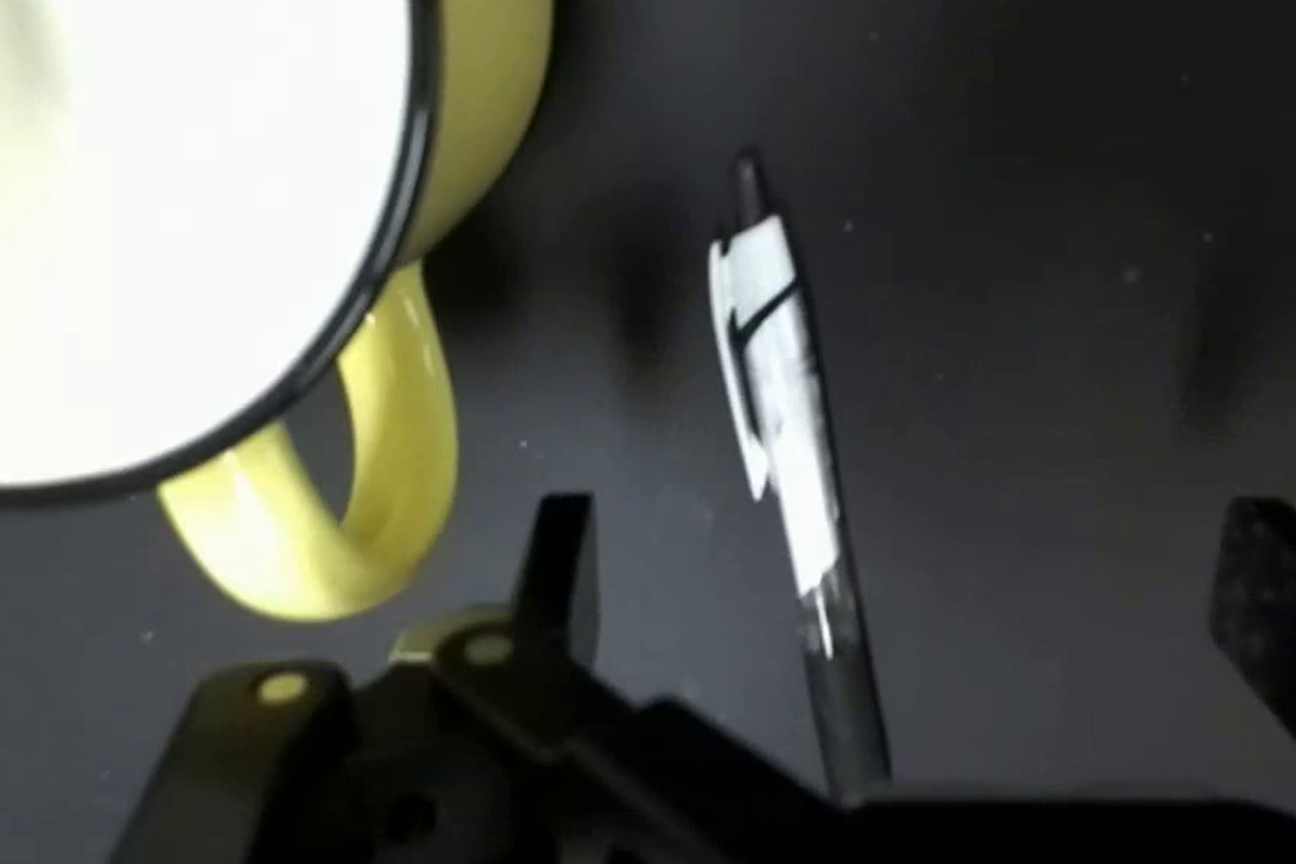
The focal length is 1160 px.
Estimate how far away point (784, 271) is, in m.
0.19
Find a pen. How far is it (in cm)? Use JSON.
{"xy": [803, 476], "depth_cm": 19.7}
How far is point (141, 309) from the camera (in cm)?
11.3
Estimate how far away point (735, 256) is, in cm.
18.7
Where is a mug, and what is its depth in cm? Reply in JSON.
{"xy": [486, 32], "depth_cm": 13.7}
